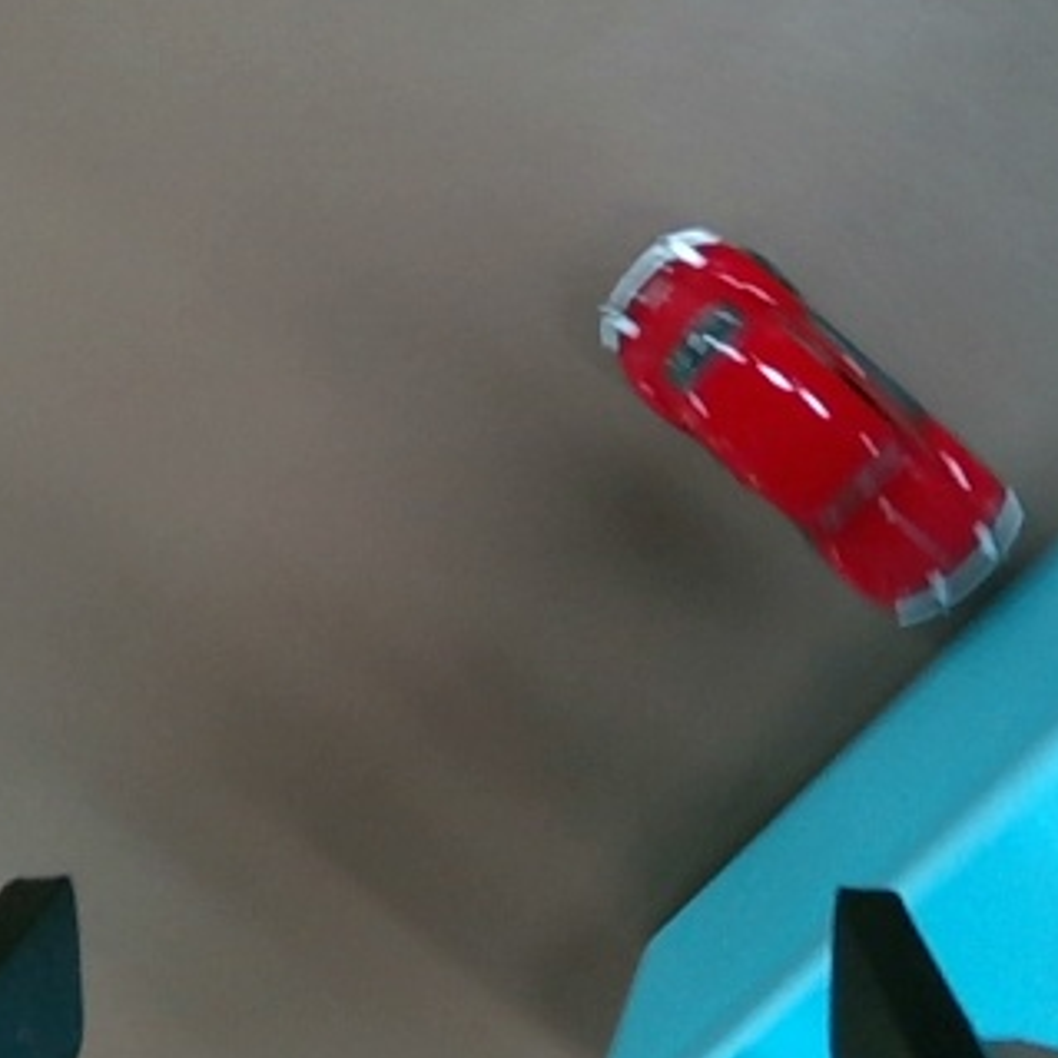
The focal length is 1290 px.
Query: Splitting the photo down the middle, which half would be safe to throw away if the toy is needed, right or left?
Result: left
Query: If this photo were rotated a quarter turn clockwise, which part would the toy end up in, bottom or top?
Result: bottom
